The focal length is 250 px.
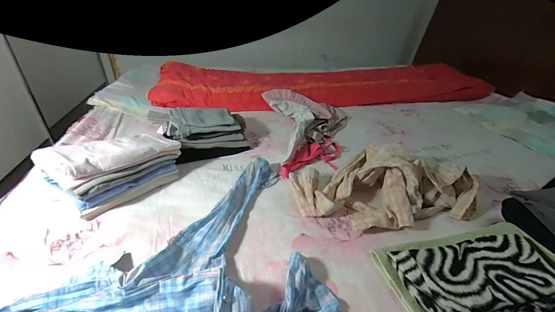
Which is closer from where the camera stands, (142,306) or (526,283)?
(142,306)

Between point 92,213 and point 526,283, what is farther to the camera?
point 92,213

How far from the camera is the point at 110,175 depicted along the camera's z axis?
0.567m

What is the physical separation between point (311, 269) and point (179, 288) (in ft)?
0.807

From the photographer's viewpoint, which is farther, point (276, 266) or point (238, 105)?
point (238, 105)

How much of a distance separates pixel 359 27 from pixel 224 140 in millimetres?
1634

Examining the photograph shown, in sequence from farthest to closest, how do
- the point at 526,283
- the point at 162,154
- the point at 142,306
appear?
the point at 162,154 > the point at 526,283 > the point at 142,306

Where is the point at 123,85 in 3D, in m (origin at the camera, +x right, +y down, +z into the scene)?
(-0.683, -0.313, 1.128)

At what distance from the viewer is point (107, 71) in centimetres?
177.1

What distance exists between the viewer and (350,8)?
6.035 ft

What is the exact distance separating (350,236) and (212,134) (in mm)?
516

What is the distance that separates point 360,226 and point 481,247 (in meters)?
0.249

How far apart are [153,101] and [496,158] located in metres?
1.473

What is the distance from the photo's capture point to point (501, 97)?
1372mm

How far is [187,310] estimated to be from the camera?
15.83 inches

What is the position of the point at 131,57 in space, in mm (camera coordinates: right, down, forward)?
(-848, -572, 1483)

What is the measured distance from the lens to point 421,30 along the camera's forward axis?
1.864 m

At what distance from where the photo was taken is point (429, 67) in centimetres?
140.7

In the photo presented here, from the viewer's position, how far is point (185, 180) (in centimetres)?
70.7

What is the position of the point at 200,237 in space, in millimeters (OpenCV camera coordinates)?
(-164, 174, 543)

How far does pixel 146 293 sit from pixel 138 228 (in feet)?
0.596

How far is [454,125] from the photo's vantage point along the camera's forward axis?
1.300m

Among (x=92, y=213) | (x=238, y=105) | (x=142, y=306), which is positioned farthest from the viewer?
(x=238, y=105)
